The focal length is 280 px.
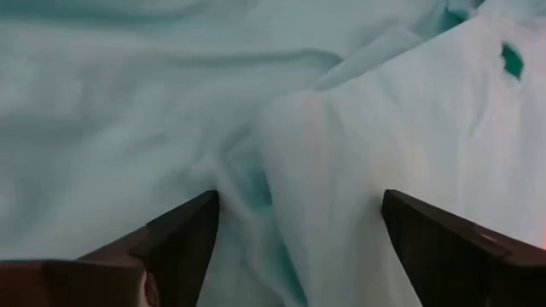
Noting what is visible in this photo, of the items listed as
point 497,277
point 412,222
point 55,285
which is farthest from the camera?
point 412,222

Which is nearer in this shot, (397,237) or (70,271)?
(70,271)

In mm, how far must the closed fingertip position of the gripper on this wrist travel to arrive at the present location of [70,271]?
81

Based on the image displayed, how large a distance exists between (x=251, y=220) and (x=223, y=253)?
17mm

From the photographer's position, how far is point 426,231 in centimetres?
8.0

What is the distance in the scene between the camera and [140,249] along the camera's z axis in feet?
0.20

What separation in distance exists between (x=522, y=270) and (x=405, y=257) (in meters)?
0.04

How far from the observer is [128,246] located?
0.06 meters

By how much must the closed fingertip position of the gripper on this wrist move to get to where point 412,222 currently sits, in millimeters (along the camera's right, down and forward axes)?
(33, 2, -24)

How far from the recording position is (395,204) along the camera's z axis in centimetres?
9.7

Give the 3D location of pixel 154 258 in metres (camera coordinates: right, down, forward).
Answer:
(-0.027, 0.023, 0.061)

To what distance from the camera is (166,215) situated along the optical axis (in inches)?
3.23

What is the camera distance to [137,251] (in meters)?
0.06

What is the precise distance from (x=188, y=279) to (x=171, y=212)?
20 millimetres

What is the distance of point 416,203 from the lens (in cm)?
9.1

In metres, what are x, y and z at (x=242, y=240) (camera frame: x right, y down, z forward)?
(-0.013, 0.034, 0.110)

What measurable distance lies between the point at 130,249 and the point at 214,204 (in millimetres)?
40

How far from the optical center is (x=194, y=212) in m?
0.08

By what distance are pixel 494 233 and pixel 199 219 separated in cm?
8.1

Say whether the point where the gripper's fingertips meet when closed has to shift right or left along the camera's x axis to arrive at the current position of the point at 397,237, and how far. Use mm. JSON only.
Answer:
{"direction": "right", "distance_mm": 32}

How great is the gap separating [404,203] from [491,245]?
0.096 ft

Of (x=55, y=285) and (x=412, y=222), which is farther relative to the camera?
(x=412, y=222)

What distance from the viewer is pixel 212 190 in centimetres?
11.0

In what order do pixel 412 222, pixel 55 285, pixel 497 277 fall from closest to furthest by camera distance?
pixel 55 285 → pixel 497 277 → pixel 412 222

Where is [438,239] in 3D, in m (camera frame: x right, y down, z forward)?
(0.044, 0.023, 0.075)
